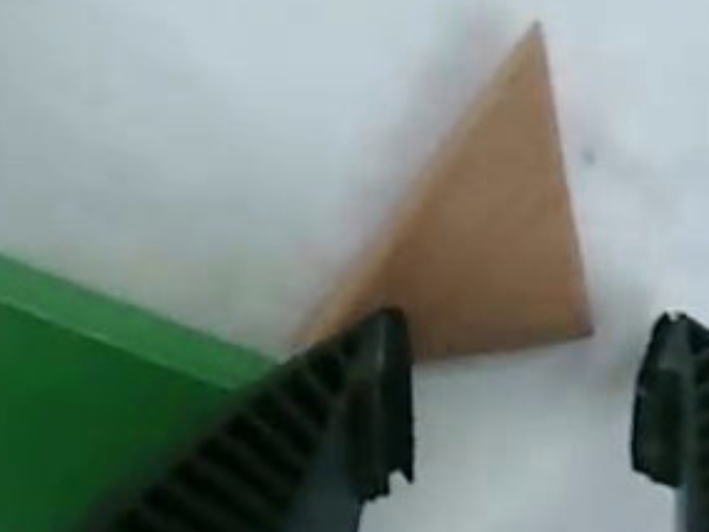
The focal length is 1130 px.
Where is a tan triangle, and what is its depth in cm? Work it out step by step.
Pixel: (478, 253)
Opposite edges: (418, 183), (588, 310)
Size in pixels = sqrt((588 - 418)^2 + (310 - 183)^2) = 212 px
Physical size: about 2.6 cm
Distance from the camera = focal length * physical size / size in pixels = 1130 * 2.6 / 212 = 13.9 cm
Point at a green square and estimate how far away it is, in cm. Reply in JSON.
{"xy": [56, 385], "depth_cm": 13.2}
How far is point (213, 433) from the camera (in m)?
0.105
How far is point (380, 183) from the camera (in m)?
0.139
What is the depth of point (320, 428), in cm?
10.8
